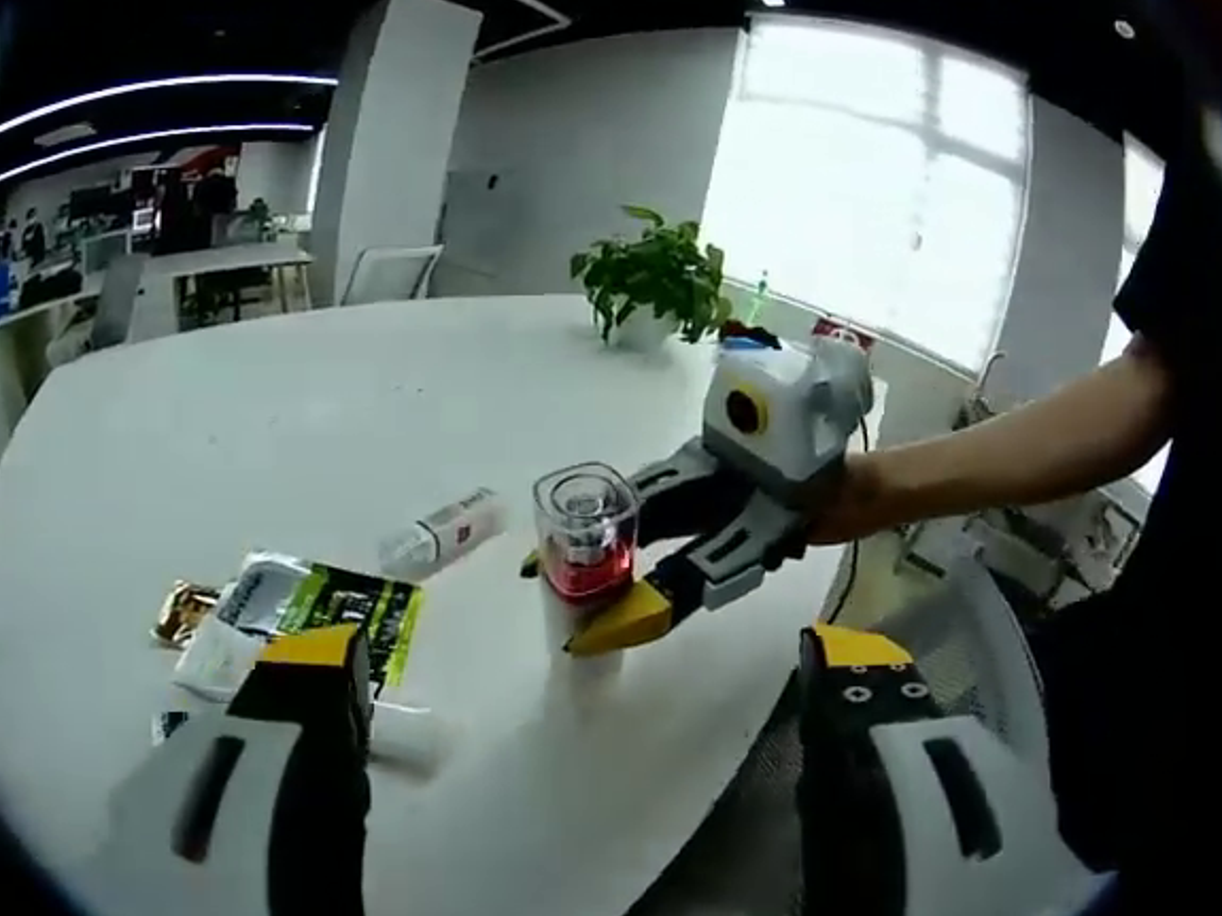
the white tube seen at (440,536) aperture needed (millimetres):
43
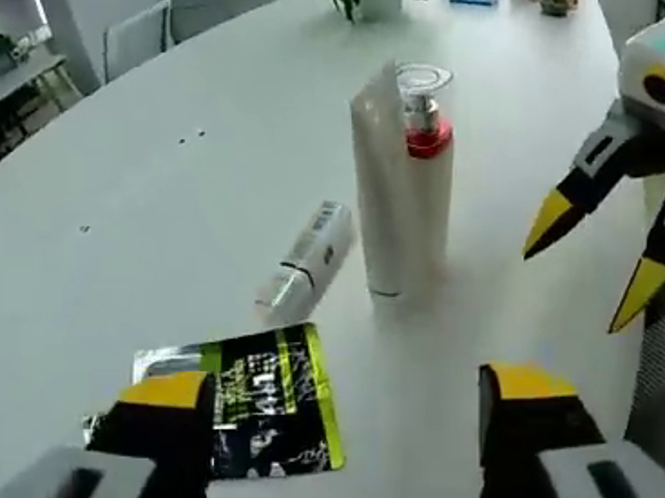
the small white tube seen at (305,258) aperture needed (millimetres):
47
